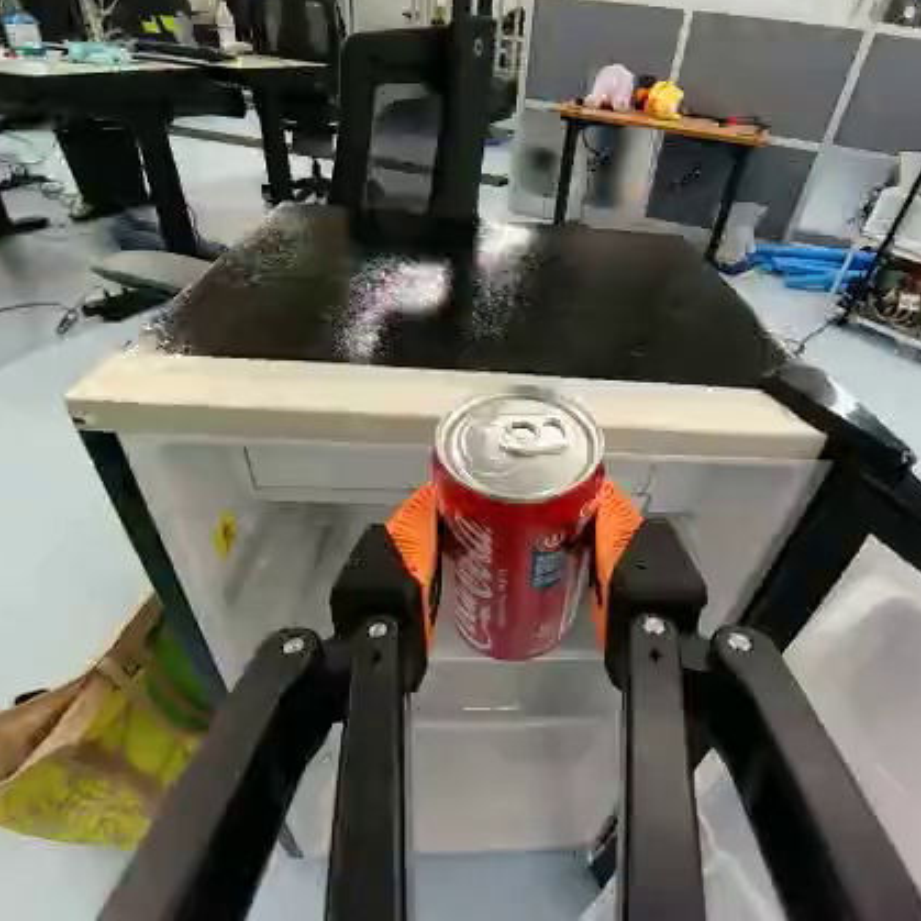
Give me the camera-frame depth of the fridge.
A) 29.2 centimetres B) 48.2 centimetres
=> A
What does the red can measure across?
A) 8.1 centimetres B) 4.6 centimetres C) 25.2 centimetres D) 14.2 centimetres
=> B
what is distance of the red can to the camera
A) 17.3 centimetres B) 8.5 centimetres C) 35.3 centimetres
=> A
